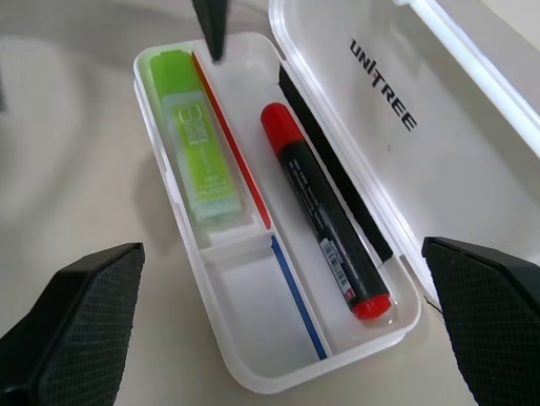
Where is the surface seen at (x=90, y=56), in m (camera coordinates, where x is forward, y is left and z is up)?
(0.266, 0.117, 0.096)

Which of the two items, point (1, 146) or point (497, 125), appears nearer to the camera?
point (497, 125)

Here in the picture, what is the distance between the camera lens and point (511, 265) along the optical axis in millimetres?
75

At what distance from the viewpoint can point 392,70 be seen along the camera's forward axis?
0.169 meters

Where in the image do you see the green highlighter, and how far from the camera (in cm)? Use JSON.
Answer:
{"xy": [194, 137], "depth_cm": 21.0}

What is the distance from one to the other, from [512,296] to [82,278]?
0.074 m

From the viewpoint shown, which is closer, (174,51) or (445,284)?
(445,284)

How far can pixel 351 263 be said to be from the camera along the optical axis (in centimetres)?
18.6

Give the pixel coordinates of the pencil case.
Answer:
[276,372]

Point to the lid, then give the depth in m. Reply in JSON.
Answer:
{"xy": [444, 115], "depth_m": 0.148}

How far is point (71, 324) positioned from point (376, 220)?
0.160 metres

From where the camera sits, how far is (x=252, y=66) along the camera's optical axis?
0.874ft

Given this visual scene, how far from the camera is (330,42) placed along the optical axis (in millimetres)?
211

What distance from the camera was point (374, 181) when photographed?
0.208 m

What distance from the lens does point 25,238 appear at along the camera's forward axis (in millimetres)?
195

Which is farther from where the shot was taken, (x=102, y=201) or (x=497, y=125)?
(x=102, y=201)

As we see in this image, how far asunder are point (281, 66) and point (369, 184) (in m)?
0.093

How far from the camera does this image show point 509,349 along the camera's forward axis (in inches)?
2.77

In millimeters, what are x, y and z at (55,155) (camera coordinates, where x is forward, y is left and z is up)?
(223, 119, 27)

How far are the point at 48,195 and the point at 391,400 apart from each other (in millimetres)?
194
